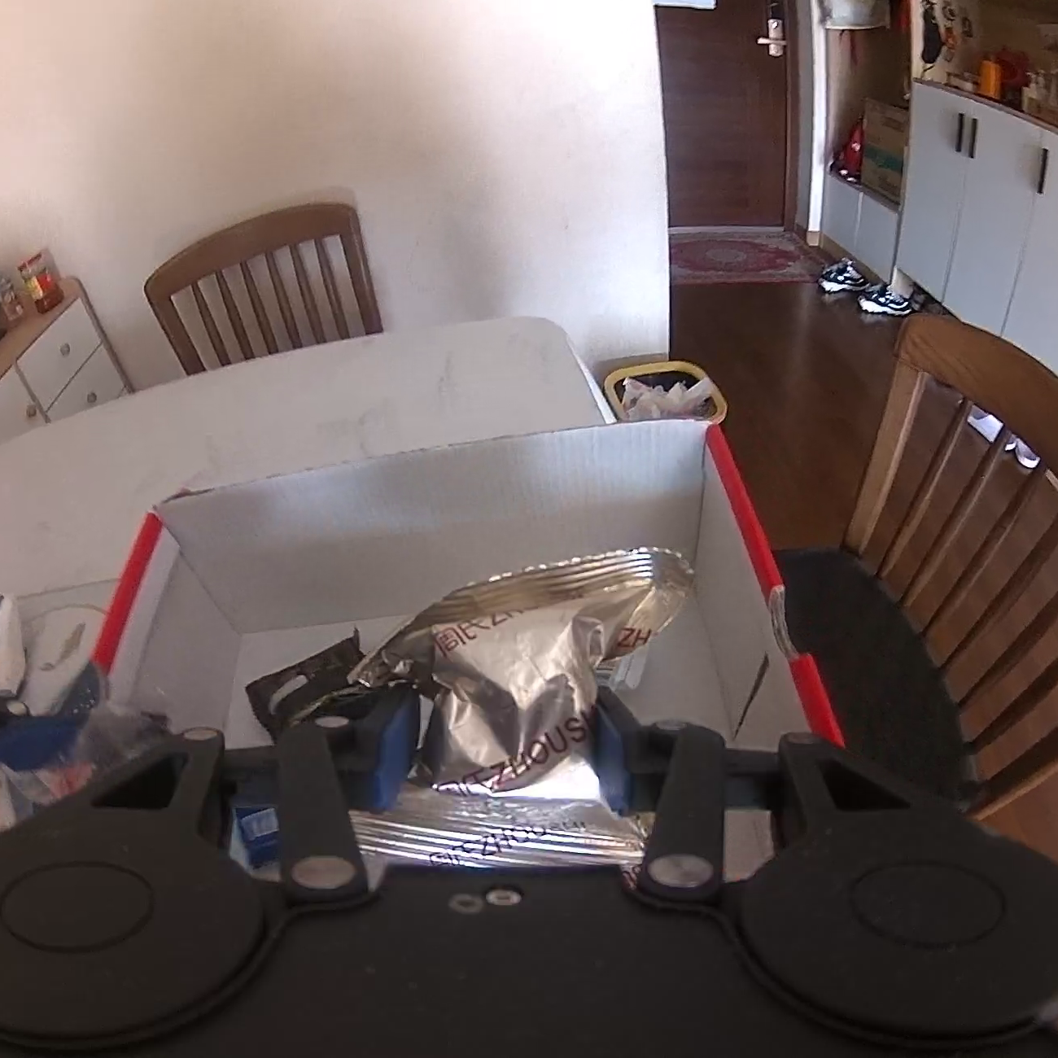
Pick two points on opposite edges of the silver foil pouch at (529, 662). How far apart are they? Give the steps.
True size ≈ 4.9 cm
Edge pixels: (511, 573), (556, 796)
Size in the image = √((556 - 511)² + (796 - 573)²) = 227 px
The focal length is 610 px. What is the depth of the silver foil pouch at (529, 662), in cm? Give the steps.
Depth = focal length · true size / size in the image = 610 · 4.9 / 227 = 13.2 cm
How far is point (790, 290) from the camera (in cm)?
211.4
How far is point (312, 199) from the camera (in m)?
1.002
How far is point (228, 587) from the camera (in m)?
0.312
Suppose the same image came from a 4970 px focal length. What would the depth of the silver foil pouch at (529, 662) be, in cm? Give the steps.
Depth = focal length · true size / size in the image = 4970 · 4.9 / 227 = 107.3 cm
